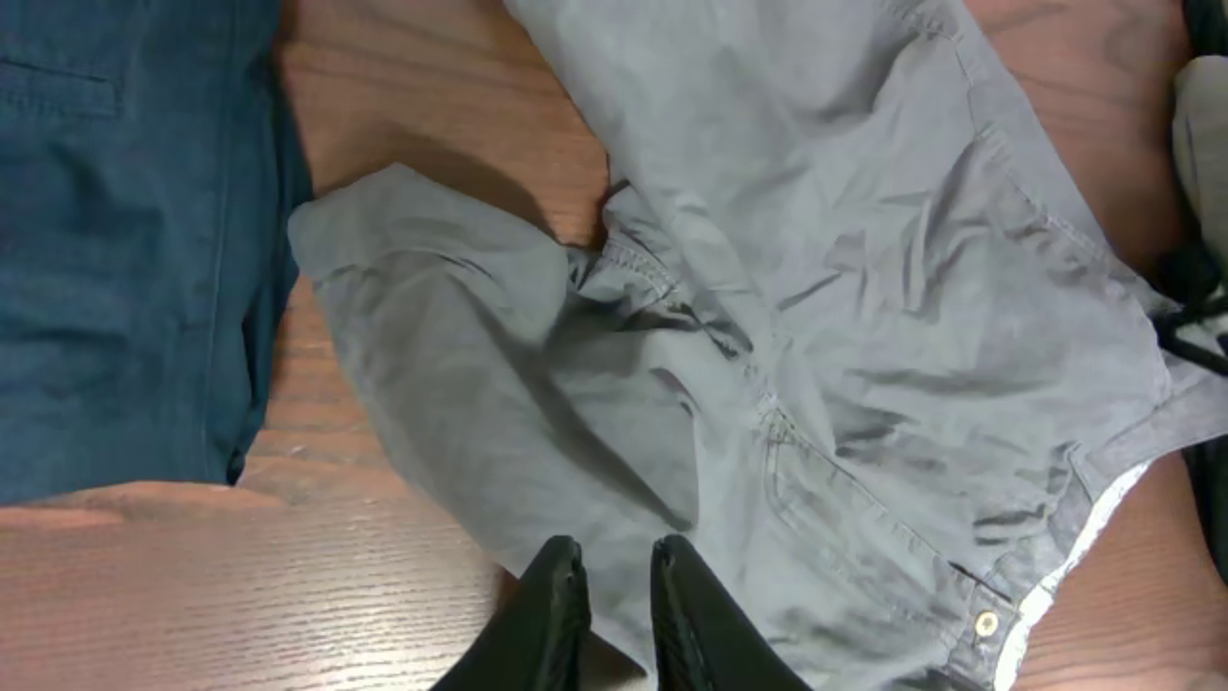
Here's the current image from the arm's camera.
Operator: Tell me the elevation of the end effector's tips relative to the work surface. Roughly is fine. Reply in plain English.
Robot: I'd estimate 211 mm.
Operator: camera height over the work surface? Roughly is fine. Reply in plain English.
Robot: It's 305 mm up.
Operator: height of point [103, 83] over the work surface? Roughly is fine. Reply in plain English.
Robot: Its height is 34 mm.
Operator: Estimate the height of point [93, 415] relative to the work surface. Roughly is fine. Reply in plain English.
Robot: It's 41 mm up.
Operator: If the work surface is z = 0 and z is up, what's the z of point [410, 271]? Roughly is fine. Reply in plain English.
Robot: Its height is 30 mm.
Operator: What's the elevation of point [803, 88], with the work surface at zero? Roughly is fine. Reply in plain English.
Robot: Its height is 20 mm.
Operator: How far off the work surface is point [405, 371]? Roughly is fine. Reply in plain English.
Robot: It's 32 mm up.
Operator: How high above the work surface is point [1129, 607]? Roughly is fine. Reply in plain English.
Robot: Its height is 0 mm.
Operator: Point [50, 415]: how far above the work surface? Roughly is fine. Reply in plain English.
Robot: Its height is 38 mm.
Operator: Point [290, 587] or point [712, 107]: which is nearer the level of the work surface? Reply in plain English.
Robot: It's point [290, 587].
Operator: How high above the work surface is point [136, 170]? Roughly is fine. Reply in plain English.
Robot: It's 34 mm up.
